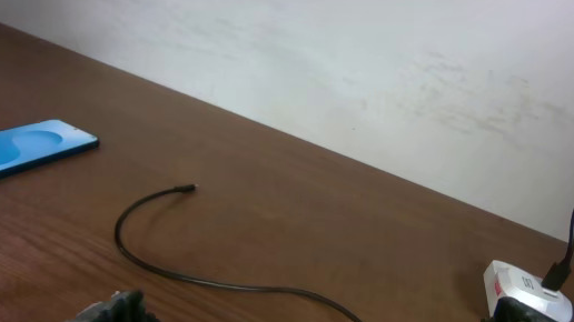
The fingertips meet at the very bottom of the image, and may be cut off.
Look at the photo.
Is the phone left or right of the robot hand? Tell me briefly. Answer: Left, no doubt.
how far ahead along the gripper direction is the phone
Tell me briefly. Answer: Roughly 11.3 in ahead of the tips.
